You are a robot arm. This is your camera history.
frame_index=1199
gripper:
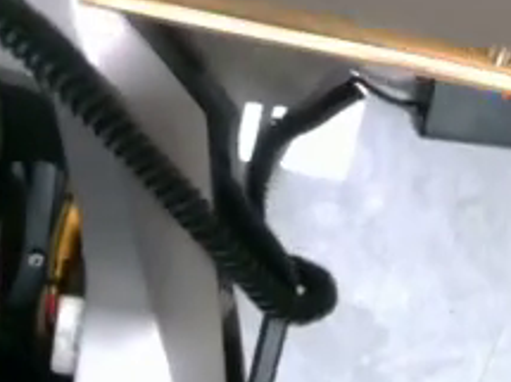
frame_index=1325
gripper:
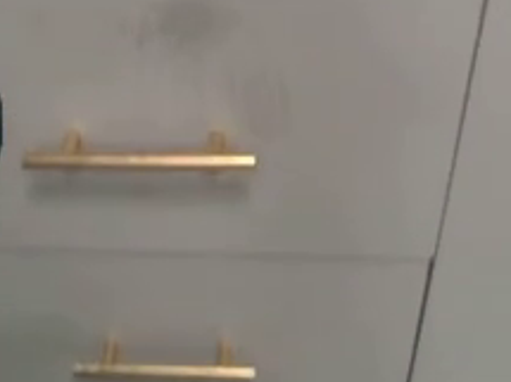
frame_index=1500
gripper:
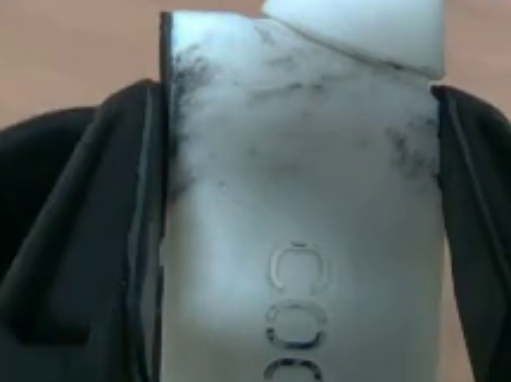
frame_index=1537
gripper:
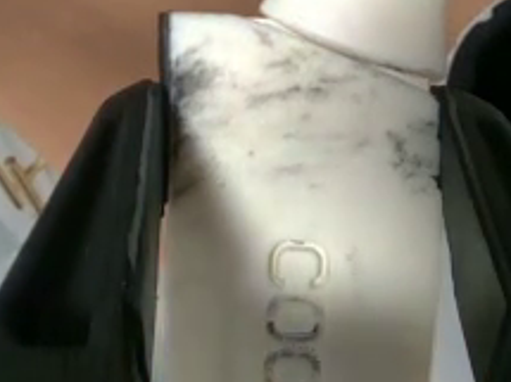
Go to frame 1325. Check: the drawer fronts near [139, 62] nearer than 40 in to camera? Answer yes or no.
yes
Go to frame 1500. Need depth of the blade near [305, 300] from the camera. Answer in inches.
~4.9 in
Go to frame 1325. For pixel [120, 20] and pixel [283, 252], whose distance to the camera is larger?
pixel [283, 252]
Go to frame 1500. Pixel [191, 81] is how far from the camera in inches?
~5.2 in
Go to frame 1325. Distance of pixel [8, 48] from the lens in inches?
~19.0 in
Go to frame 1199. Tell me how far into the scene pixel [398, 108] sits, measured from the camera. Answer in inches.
~27.7 in
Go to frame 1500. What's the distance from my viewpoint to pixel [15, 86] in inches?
~26.3 in
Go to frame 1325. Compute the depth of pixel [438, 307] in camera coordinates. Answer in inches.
~26.1 in
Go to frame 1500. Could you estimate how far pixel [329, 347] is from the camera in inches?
~4.9 in
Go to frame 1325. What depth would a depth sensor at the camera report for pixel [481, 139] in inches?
~21.2 in
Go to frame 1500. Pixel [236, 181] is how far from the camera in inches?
~5.0 in
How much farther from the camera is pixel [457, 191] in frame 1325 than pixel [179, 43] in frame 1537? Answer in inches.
17.4 in
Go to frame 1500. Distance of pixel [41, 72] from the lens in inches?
~26.8 in
